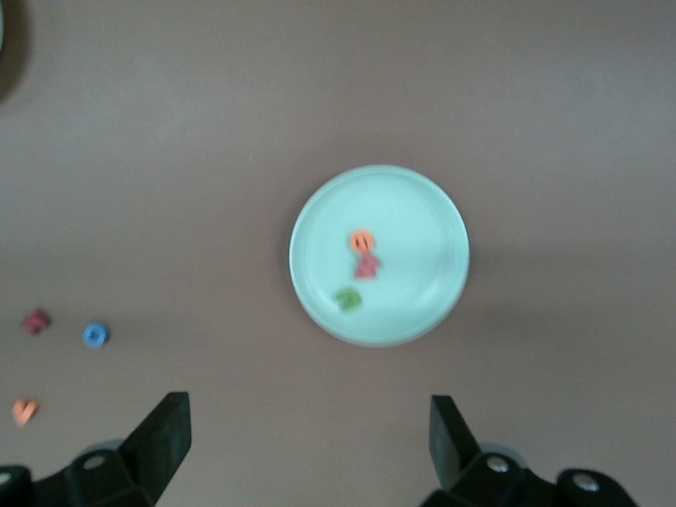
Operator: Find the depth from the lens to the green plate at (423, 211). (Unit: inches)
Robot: 18.0 inches
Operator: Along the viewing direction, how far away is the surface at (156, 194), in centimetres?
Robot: 45.4 centimetres
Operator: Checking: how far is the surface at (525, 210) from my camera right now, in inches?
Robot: 18.4 inches
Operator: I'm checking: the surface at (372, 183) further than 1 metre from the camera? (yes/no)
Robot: No
